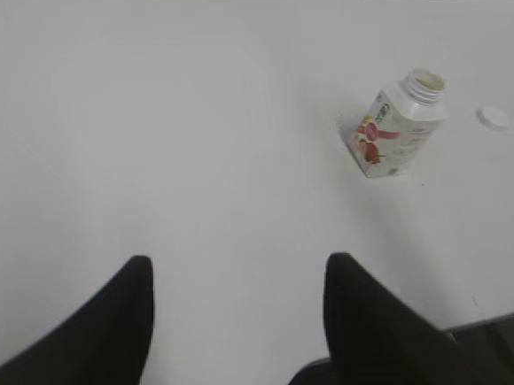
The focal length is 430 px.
Q: Suppose I flip the picture like a mirror. Where does the white cap located at (491, 117) land relative to the bottle located at (406, 112): right or left?
A: left
Q: With the origin at the white cap located at (491, 117) and x increasing to the right in the image, is the bottle located at (406, 112)'s x coordinate negative or positive?
A: negative
